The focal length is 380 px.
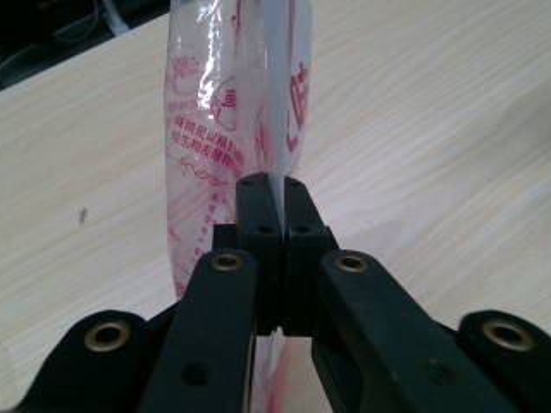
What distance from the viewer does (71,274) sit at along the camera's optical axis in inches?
9.98

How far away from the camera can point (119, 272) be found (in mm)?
252

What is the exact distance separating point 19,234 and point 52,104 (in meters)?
0.152

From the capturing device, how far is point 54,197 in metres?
0.292

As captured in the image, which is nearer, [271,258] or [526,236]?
[271,258]

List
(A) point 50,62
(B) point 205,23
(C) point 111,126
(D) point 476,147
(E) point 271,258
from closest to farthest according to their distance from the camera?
(E) point 271,258 < (B) point 205,23 < (D) point 476,147 < (C) point 111,126 < (A) point 50,62

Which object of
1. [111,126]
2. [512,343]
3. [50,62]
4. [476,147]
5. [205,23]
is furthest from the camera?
[50,62]

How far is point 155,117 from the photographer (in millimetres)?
333

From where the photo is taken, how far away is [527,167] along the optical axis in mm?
276

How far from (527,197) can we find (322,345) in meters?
0.244

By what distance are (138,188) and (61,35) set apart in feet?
5.443

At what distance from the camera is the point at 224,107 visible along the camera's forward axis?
0.416ft

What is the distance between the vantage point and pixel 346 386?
2.72 inches

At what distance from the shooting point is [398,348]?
2.17 inches

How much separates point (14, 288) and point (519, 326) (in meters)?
0.295

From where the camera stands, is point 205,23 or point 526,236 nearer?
point 205,23

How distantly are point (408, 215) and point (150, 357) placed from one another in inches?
9.07

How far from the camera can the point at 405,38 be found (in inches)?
14.33

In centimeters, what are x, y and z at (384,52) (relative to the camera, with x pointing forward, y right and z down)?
(35.5, 10.0, -14.3)

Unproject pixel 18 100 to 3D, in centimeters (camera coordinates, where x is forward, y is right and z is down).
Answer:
(36.5, -26.8, -11.1)

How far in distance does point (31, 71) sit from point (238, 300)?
1770 mm

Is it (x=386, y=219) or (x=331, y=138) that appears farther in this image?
(x=331, y=138)

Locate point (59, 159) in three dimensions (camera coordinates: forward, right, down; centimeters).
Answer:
(31.5, -19.1, -4.2)
